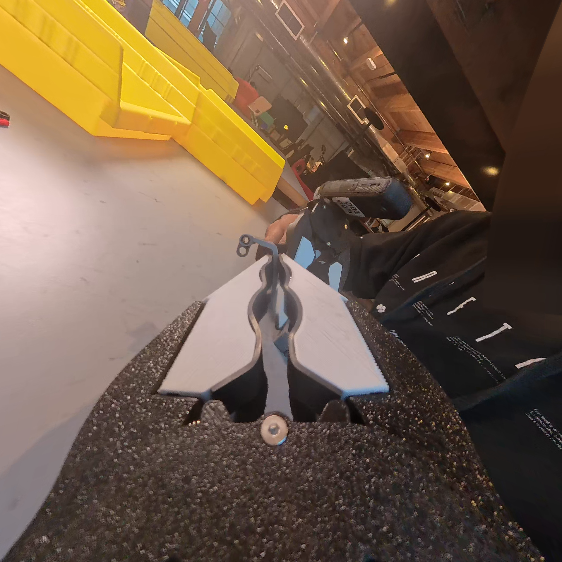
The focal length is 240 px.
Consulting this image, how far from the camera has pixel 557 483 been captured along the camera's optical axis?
0.16 metres

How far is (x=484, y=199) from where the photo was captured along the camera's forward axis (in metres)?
4.17

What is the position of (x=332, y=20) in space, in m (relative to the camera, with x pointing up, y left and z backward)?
(4.748, -0.943, -4.305)

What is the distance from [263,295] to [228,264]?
0.659 feet

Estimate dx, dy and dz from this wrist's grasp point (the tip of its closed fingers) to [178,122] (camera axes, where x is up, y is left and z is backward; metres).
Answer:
(0.241, 0.166, -0.228)

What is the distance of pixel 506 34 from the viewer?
2622 mm

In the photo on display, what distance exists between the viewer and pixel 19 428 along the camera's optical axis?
0.316ft

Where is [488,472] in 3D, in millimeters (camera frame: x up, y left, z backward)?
(-149, -161, -183)

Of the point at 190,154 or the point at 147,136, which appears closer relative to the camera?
the point at 147,136

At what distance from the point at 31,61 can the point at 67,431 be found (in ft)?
1.19

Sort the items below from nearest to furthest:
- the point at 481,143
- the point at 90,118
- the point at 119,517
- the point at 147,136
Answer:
the point at 119,517 < the point at 90,118 < the point at 147,136 < the point at 481,143

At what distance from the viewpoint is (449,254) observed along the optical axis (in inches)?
13.30

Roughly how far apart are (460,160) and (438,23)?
1941 millimetres

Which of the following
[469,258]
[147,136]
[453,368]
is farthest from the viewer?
[147,136]

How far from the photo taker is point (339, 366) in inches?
2.78

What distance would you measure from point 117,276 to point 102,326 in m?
0.05

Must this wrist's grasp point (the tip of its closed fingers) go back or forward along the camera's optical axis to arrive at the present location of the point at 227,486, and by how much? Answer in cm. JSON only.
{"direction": "back", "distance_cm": 10.9}

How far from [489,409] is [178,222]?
354 millimetres

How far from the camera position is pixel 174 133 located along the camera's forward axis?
15.46 inches

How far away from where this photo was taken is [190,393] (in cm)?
6.3

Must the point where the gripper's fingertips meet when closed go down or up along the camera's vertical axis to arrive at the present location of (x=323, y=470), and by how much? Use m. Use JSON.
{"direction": "down", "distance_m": 0.051}

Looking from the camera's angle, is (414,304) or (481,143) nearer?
(414,304)

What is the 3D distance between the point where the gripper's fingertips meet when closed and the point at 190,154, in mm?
440

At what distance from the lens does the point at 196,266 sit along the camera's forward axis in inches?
9.69

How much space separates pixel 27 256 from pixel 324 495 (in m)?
0.20

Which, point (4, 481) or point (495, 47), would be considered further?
point (495, 47)

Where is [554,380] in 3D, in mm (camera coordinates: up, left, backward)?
(-77, -211, -182)
